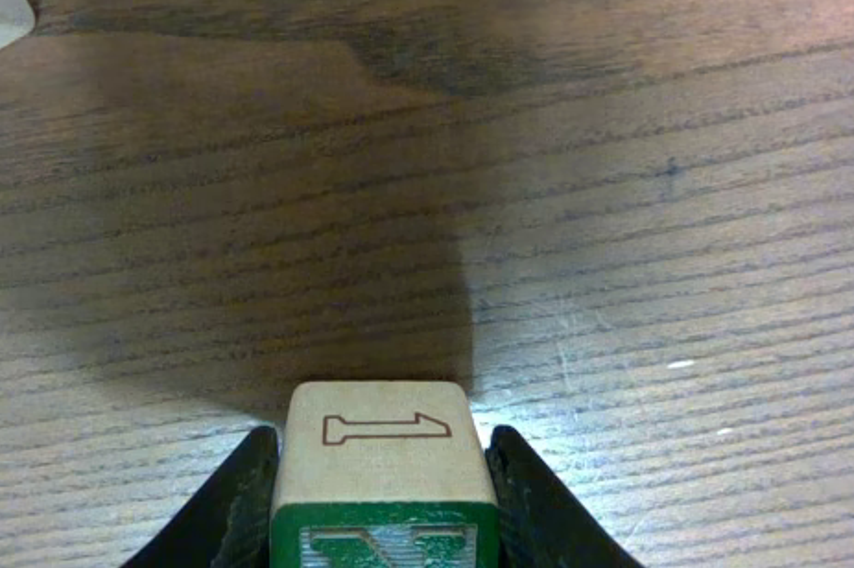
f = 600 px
Query: Sideways adjustment for the wooden block seen at (x=382, y=508) (centimetres)?
Result: 0.2 cm to the right
